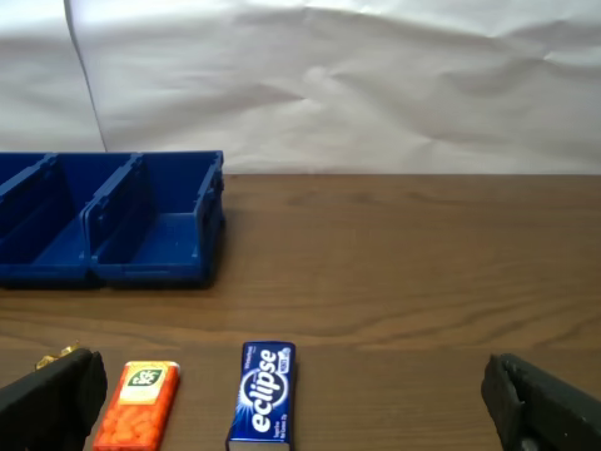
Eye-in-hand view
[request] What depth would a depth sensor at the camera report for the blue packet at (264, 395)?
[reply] about 259 mm
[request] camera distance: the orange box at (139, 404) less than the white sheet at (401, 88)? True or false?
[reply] true
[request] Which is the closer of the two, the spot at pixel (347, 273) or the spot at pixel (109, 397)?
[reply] the spot at pixel (109, 397)
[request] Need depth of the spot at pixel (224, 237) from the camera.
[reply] about 466 mm
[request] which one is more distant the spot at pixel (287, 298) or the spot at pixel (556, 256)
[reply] the spot at pixel (556, 256)
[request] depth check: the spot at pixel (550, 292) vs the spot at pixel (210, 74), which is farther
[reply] the spot at pixel (210, 74)
